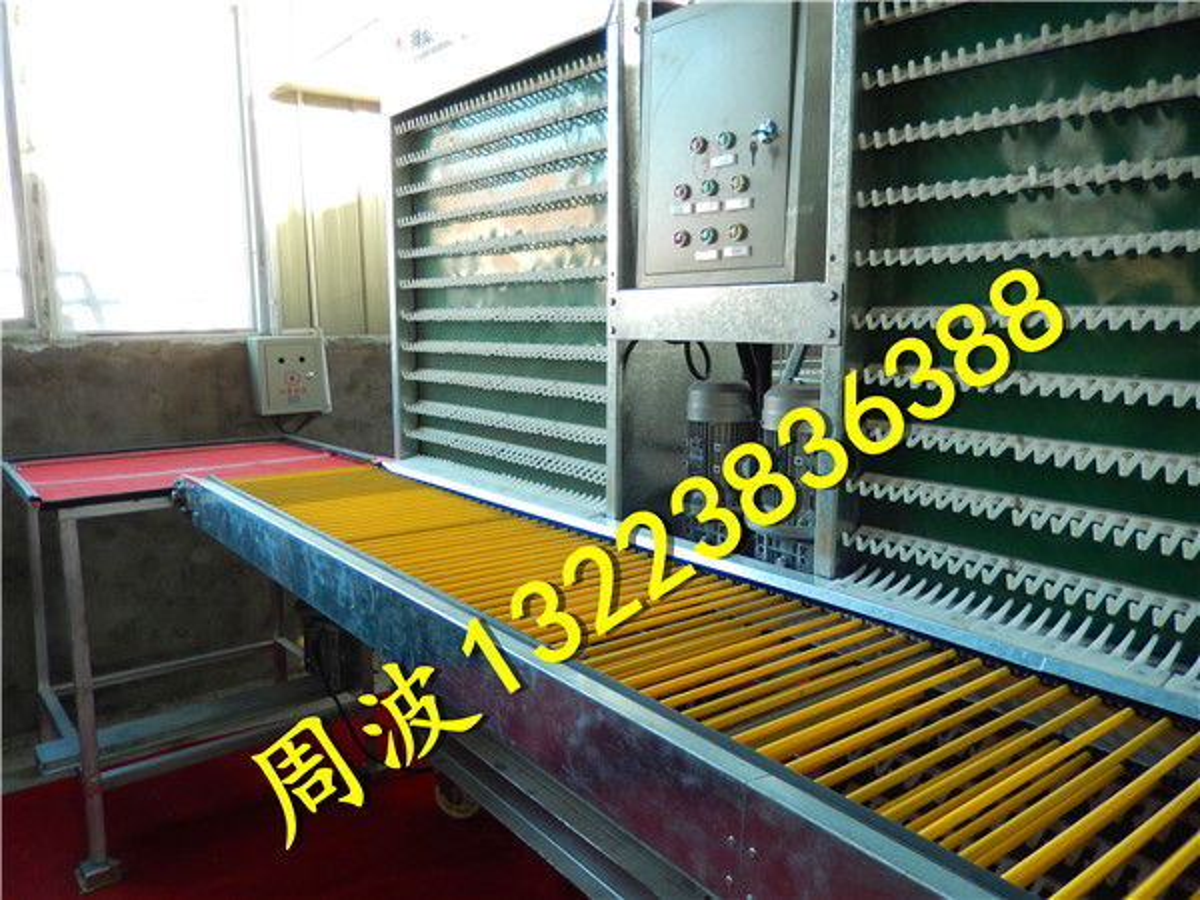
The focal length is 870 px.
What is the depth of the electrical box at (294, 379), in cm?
297.0
